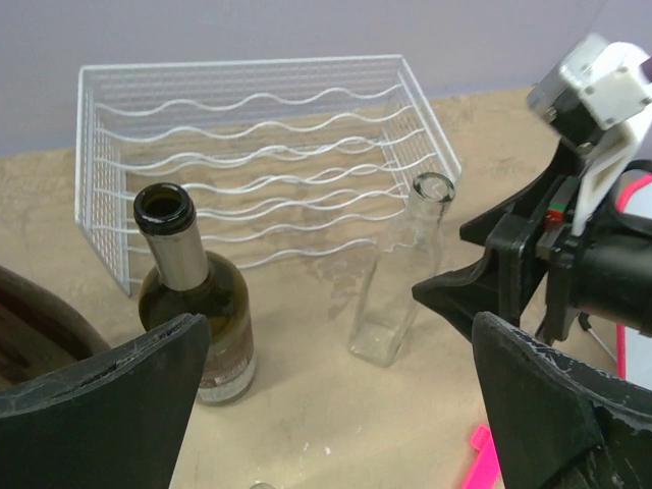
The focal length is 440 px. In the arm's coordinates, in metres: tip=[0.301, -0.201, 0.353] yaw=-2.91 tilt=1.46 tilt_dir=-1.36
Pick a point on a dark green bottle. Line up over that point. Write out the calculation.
Dark green bottle: at (194, 295)
Where the gripper would land: (294, 477)
Gap right in the picture ~ -0.078 m
Gap up in the picture ~ 0.069 m
Picture right, in the arm's axes = (cos(yaw), sin(yaw)) = (cos(-2.91), sin(-2.91)) = (-0.973, -0.230)
Picture up, in the arm's axes = (-sin(yaw), cos(yaw)) = (0.230, -0.973)
Move = gap right * picture right + gap up * picture up = -0.078 * (-0.973, -0.230) + 0.069 * (0.230, -0.973) = (0.092, -0.049) m
Target = tip + move = (0.301, -0.201) + (0.092, -0.049) = (0.393, -0.250) m
Distance to move = sqrt(0.092**2 + (-0.049)**2) = 0.104 m
Lined up already (within 0.02 m)? 0.104 >= 0.02, so no
